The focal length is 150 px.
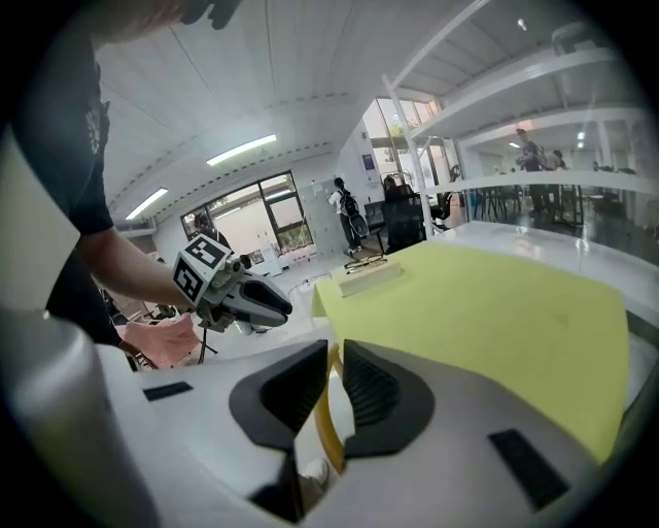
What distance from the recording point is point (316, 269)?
3.292m

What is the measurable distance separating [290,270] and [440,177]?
581.1 centimetres

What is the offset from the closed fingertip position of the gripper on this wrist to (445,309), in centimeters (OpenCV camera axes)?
(24.8, 4.4, 17.6)

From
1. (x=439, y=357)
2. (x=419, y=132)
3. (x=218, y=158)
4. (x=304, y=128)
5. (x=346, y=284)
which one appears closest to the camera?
(x=439, y=357)

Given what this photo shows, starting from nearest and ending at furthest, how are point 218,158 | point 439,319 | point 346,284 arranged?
1. point 439,319
2. point 346,284
3. point 218,158

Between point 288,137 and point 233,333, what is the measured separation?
3.693m

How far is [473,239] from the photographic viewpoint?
80.3 centimetres

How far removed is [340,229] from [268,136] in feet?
8.035

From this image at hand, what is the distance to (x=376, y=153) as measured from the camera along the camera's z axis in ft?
12.770

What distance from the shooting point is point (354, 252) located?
10.873 ft

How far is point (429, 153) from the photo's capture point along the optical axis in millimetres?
4157

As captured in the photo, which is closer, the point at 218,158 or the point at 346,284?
the point at 346,284

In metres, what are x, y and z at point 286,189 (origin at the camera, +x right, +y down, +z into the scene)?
(-1.204, -1.999, 3.804)

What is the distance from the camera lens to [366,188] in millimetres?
3929

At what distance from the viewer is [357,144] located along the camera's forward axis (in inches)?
142.14

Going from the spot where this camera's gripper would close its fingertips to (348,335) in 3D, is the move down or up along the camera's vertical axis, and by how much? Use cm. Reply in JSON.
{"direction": "down", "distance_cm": 9.8}

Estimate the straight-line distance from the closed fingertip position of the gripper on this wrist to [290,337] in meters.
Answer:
1.658

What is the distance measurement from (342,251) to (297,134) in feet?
9.298

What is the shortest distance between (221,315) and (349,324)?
263 millimetres

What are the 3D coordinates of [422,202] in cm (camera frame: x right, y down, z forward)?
(66.5, -45.6, 100.6)

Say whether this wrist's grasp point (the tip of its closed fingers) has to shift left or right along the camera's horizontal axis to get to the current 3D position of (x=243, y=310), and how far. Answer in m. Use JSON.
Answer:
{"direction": "left", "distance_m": 0.123}

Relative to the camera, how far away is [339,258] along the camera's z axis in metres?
3.540

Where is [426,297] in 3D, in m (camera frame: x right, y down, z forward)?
(0.231, 0.080, 0.342)

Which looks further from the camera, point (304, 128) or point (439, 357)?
point (304, 128)

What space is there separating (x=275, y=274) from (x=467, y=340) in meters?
4.066

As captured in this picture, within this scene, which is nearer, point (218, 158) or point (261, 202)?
point (218, 158)

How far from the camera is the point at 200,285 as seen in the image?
0.176 m
